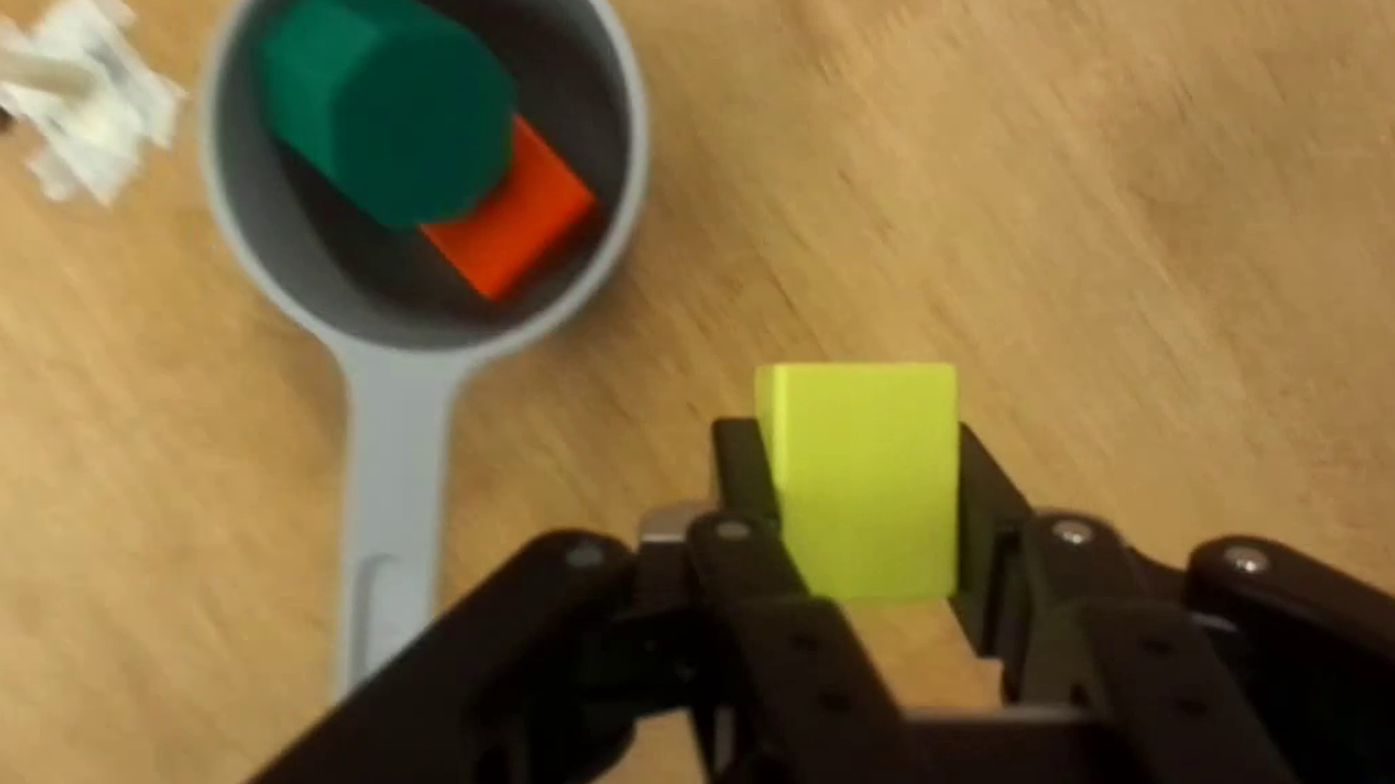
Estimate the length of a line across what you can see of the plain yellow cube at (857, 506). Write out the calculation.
Physical span ≈ 3.6 cm
Edge pixels: (857, 363), (857, 602)
Span in pixels = 602 - 363 = 239 px
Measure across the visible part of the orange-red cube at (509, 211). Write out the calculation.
Physical span ≈ 3.3 cm
Edge pixels: (454, 265), (564, 160)
Span in pixels = sqrt((564 - 454)^2 + (265 - 160)^2) = 152 px
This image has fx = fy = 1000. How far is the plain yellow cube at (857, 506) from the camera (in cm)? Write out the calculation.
Distance = focal length * physical span / span in pixels = 1000 * 3.6 / 239 = 15.1 cm
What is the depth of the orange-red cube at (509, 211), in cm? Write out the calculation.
Distance = focal length * physical span / span in pixels = 1000 * 3.3 / 152 = 21.7 cm
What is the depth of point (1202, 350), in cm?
24.8
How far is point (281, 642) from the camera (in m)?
0.263
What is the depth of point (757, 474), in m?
0.146
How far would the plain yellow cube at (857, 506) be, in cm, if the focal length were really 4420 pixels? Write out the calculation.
Distance = focal length * physical span / span in pixels = 4420 * 3.6 / 239 = 66.6 cm
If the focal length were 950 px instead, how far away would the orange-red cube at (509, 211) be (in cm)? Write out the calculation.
Distance = focal length * physical span / span in pixels = 950 * 3.3 / 152 = 20.6 cm
